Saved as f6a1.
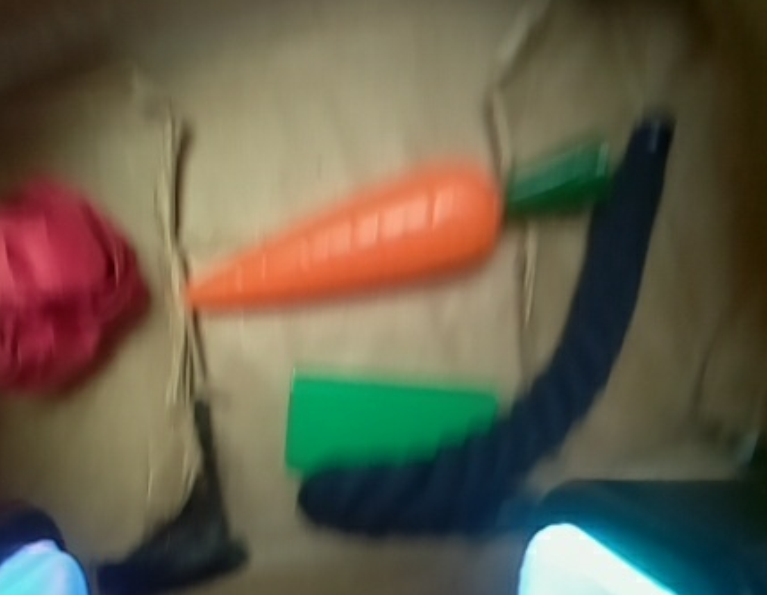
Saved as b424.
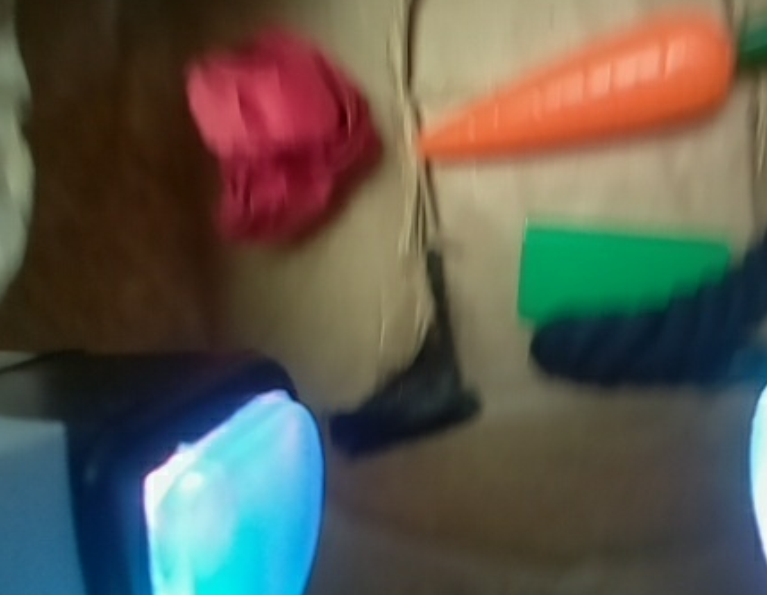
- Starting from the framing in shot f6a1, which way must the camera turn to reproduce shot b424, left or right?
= left
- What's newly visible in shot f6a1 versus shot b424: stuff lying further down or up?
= up
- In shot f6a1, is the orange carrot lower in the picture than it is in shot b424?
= yes
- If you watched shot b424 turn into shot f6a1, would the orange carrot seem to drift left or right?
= left
